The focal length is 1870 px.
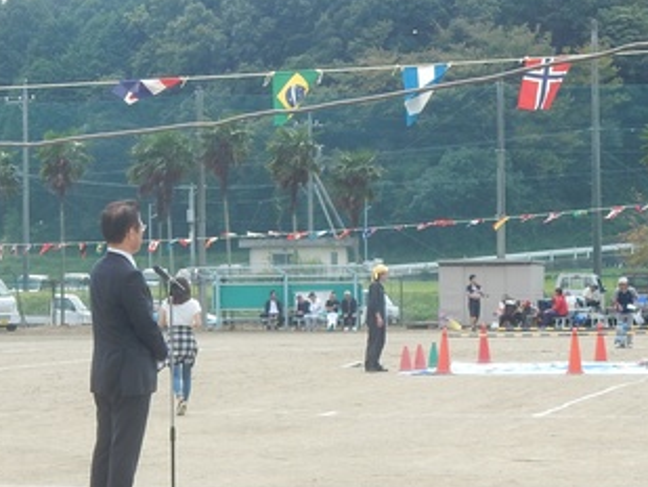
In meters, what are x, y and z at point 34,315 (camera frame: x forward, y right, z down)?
(67.36, -10.44, 2.61)

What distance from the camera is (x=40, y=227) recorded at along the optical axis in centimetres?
7780

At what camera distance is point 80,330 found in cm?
6266

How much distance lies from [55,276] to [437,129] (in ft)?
53.5

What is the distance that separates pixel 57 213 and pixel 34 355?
3518 centimetres

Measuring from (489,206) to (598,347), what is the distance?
119ft

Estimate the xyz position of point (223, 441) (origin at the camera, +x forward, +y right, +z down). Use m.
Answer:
(20.26, -1.09, 2.14)

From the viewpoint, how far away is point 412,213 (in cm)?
7531

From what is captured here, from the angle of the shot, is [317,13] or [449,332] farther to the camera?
[317,13]

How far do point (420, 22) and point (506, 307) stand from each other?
57.3ft

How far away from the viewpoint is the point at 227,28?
69692mm

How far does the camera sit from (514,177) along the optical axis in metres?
73.0

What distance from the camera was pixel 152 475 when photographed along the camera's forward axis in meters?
16.7

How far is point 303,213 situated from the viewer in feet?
259

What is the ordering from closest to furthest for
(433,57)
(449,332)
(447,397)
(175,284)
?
(175,284), (447,397), (449,332), (433,57)

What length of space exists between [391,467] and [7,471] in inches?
139

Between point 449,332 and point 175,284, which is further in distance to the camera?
point 449,332

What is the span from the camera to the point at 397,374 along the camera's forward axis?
33.4m

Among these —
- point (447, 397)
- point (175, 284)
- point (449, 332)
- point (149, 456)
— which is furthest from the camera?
point (449, 332)

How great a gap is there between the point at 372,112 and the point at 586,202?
30.9 ft

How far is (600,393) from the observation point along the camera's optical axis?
89.6 feet

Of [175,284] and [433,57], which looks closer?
[175,284]

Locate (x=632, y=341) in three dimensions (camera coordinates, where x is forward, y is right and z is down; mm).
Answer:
(47680, 7778, 2462)
